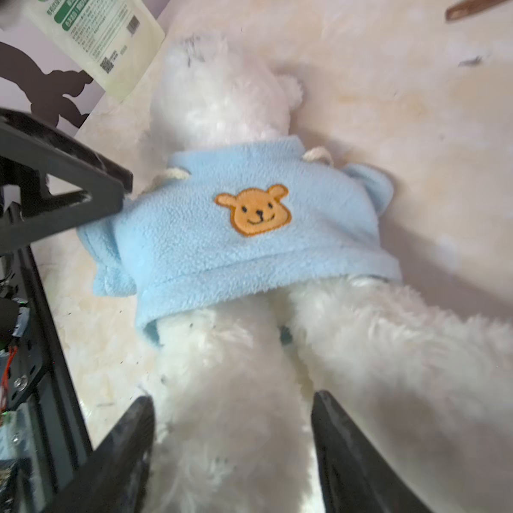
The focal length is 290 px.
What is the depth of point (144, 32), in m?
0.459
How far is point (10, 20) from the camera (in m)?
0.150
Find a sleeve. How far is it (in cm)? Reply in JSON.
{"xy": [378, 184], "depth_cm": 18.9}
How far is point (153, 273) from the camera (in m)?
0.138
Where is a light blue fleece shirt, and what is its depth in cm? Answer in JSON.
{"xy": [187, 252], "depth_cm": 13.7}
